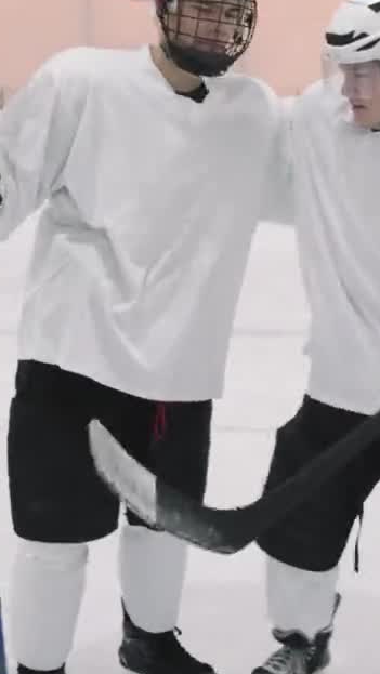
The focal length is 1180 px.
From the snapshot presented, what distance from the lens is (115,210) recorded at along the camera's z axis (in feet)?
4.81

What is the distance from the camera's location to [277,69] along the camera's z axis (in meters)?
10.6

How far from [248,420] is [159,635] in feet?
4.16

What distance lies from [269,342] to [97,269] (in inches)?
87.4

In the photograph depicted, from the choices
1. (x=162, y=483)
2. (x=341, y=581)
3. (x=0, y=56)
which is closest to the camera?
(x=162, y=483)

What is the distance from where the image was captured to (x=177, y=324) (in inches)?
58.7

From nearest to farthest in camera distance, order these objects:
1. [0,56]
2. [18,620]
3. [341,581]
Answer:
[18,620] < [341,581] < [0,56]

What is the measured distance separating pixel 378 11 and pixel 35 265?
1.79 ft

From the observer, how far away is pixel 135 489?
1.29 m

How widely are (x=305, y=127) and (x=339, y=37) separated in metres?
0.14

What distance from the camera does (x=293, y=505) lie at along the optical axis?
126 cm

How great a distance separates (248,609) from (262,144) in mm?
784

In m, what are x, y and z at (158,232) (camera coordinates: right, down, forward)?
(-0.04, -0.13, 1.47)

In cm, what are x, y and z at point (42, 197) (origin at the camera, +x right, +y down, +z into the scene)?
(-19, -18, 151)

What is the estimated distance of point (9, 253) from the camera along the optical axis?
544cm

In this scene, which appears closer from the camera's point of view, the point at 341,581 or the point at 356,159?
the point at 356,159

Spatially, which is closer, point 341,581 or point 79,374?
point 79,374

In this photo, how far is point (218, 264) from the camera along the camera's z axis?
151cm

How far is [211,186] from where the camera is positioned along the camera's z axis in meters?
1.48

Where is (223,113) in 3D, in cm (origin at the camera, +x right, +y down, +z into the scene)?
(4, -28, 148)

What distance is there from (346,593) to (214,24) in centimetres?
100

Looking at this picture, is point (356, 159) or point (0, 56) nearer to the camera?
point (356, 159)

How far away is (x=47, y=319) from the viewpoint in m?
1.50
